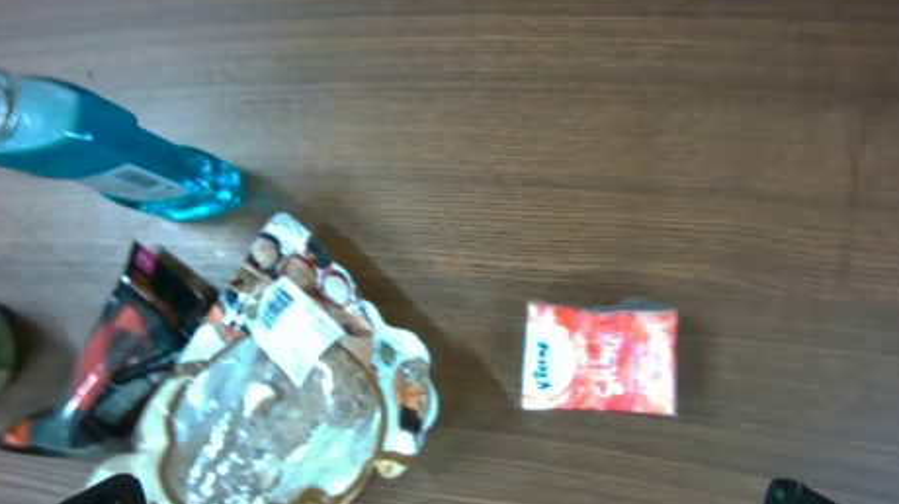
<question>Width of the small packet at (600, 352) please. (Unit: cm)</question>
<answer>About 4.8 cm across.</answer>
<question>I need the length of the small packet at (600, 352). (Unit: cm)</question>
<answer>Roughly 7.0 cm at its longest.</answer>
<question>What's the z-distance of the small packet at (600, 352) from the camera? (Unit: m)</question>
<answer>Its depth is about 0.301 m.</answer>
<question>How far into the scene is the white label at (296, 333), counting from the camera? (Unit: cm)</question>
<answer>I'd estimate 32.8 cm.</answer>
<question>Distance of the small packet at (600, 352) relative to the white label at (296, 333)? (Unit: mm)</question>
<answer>Roughly 154 mm in a straight line.</answer>
